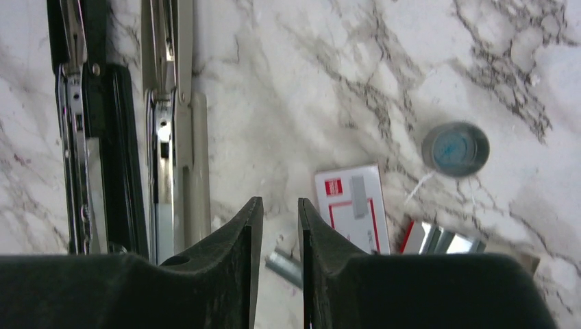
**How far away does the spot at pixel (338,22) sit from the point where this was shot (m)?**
0.182 m.

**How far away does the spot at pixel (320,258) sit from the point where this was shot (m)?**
0.074 m.

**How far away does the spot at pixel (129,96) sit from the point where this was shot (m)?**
0.199 m.

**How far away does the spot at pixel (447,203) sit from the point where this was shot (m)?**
0.185 m.

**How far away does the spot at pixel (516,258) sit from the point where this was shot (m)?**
0.182 m.

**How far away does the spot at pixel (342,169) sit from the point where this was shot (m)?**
0.181 m.

